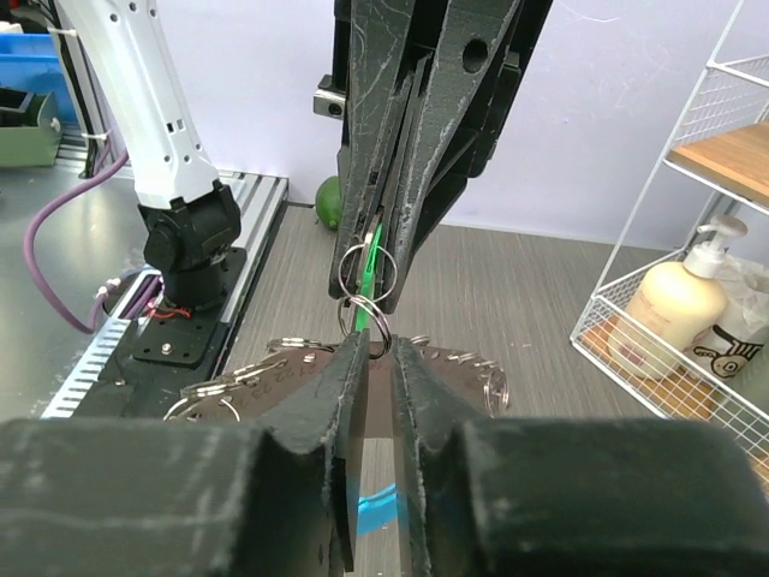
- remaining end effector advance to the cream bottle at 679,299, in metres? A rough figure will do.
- 0.20 metres
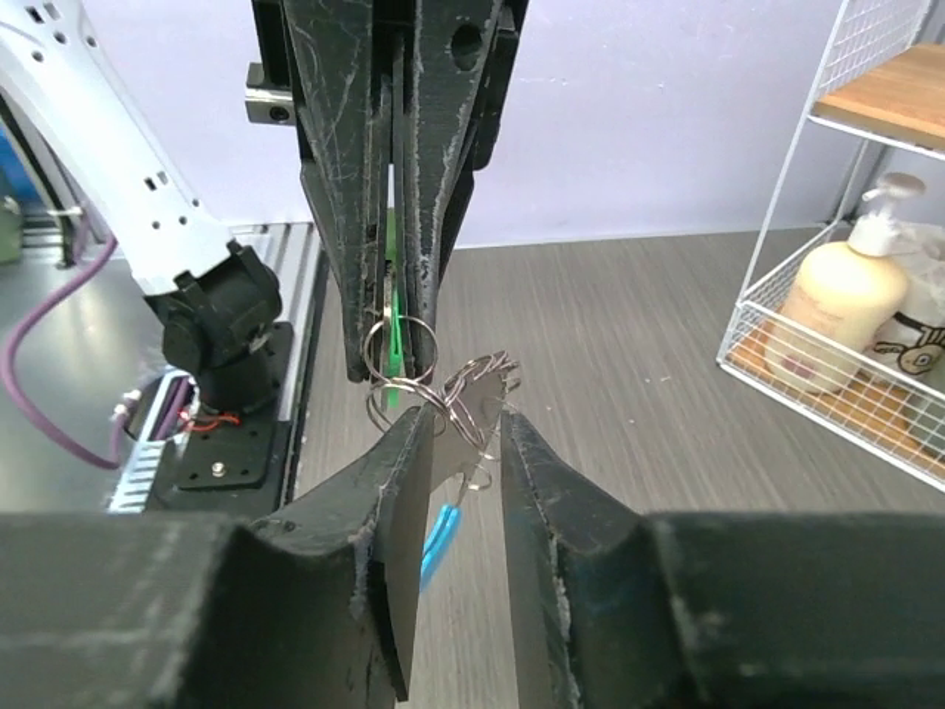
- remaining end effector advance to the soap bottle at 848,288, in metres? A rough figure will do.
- 0.24 metres
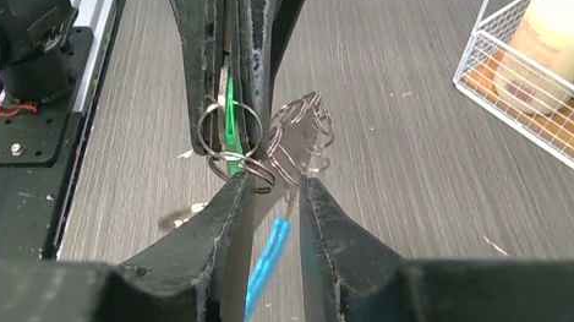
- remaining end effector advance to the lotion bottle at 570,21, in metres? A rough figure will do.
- 0.26 metres
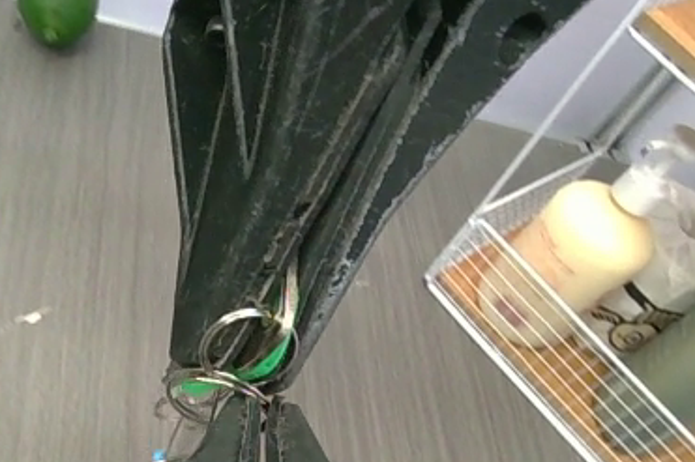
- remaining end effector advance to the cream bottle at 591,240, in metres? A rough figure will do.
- 0.27 metres
